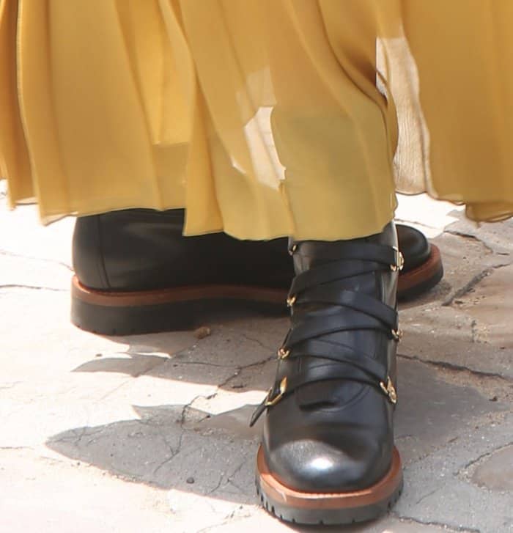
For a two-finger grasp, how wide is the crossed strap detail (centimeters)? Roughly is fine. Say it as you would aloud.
Eight centimetres

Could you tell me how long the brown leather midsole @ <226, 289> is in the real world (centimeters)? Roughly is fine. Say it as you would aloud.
Thirty centimetres

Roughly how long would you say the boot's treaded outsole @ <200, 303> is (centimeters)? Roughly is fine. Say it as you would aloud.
Thirty centimetres

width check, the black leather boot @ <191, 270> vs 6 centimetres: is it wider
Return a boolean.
True

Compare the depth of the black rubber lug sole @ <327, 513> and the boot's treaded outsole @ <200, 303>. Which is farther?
The boot's treaded outsole

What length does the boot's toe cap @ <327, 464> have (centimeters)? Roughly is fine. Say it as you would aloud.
Eight centimetres

